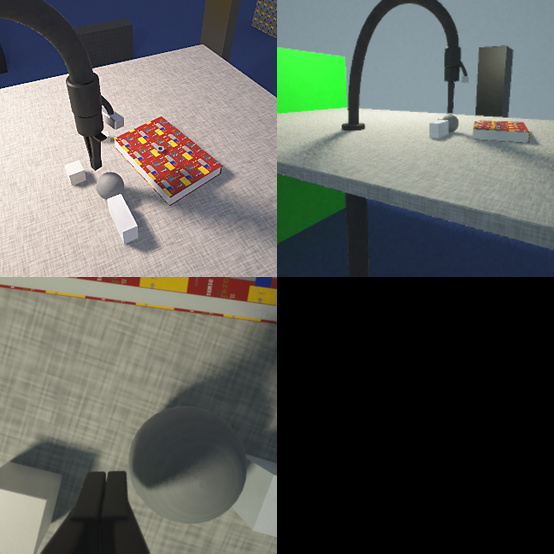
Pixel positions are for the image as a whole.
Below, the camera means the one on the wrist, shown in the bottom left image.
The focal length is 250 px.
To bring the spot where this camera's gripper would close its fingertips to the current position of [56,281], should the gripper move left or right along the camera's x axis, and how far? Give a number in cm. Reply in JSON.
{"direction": "left", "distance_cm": 3.4}

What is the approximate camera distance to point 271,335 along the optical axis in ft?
0.588

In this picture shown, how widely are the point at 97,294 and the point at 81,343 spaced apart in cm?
3.2

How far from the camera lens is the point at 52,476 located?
173mm

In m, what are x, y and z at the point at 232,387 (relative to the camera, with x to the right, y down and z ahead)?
(0.066, -0.020, 0.182)

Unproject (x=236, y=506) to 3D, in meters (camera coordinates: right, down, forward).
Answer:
(0.062, 0.058, 0.164)

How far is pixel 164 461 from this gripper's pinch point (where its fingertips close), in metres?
0.031

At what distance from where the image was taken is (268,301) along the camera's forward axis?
14.3 cm

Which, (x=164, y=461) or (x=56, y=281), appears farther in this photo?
(x=56, y=281)

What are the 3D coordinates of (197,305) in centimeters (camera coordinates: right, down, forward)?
(3.7, -6.9, 16.3)

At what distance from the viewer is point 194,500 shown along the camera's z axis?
0.395 feet

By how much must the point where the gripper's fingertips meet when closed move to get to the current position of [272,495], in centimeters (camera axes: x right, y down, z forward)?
(8.6, 0.8, 2.7)

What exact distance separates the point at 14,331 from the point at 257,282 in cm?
15.1

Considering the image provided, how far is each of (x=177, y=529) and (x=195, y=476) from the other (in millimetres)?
95

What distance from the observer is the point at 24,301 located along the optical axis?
0.164 meters

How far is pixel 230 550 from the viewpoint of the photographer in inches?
7.81

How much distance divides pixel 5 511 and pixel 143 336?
138 millimetres

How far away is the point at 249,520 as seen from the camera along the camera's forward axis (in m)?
0.148

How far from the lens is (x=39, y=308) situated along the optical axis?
0.166 meters

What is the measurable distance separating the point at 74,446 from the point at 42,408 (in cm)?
3.5

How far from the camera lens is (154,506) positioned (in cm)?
13.3

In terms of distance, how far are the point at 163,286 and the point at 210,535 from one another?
0.176 meters
